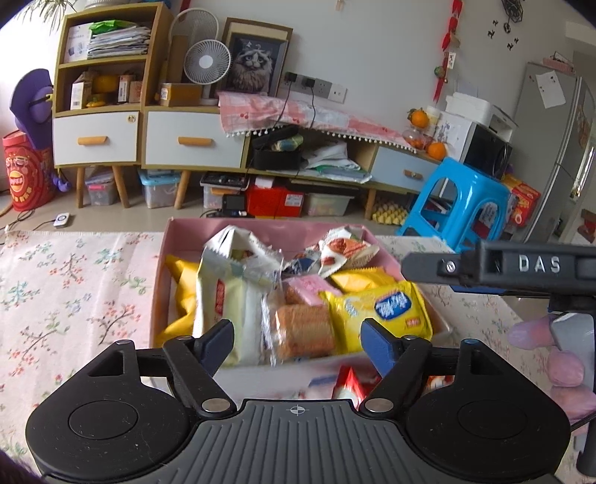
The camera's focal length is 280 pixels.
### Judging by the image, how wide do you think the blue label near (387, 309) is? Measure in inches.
0.8 in.

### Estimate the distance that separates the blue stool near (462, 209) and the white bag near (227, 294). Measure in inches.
40.7 in.

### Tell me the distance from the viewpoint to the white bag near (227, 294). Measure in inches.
7.5 in.

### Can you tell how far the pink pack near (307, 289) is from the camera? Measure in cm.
25.8 cm.

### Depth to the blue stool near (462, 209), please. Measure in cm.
93.7 cm.

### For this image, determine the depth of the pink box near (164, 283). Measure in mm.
220 mm.

